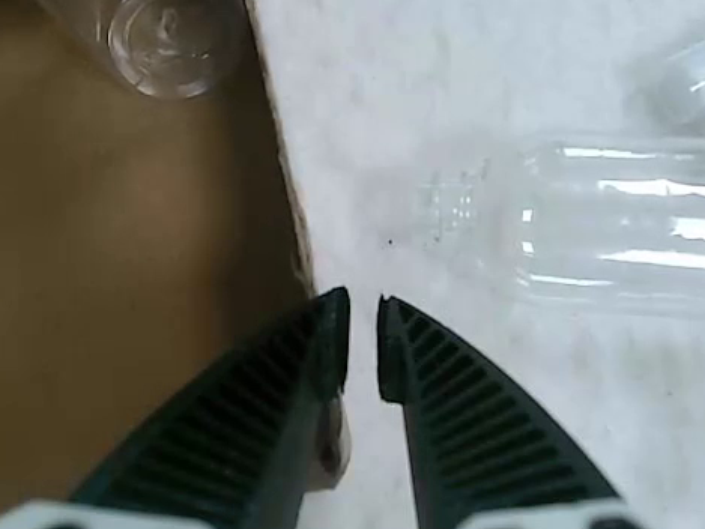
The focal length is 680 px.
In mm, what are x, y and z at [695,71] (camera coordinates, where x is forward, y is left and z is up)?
(187, -98, 55)

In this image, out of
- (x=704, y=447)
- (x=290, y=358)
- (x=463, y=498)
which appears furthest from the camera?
(x=704, y=447)

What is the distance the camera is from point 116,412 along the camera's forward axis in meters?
0.184

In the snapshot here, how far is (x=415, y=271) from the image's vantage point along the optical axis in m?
0.184

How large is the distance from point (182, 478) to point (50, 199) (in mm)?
134

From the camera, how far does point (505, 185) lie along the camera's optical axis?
186 millimetres

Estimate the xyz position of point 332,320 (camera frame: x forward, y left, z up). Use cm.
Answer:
(13.1, 0.4, -1.1)

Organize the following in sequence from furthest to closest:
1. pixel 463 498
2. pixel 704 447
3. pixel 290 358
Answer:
pixel 704 447 → pixel 290 358 → pixel 463 498

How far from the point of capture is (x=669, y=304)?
17.5cm

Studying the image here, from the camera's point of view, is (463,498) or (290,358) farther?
(290,358)

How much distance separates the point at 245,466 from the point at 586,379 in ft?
0.357

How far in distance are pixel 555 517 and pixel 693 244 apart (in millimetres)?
129

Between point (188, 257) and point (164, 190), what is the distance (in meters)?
0.021

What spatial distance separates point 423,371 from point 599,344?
0.082 meters

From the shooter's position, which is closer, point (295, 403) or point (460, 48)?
point (295, 403)

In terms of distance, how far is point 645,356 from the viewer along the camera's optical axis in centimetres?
17.3

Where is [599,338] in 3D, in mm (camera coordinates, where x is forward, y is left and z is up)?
(175, -65, -20)

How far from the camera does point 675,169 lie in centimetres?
18.2

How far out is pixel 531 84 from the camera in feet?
0.630

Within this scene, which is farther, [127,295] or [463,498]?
[127,295]

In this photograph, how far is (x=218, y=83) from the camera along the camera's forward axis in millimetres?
200

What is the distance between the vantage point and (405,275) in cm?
18.4

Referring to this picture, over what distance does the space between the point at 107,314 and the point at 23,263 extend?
29mm
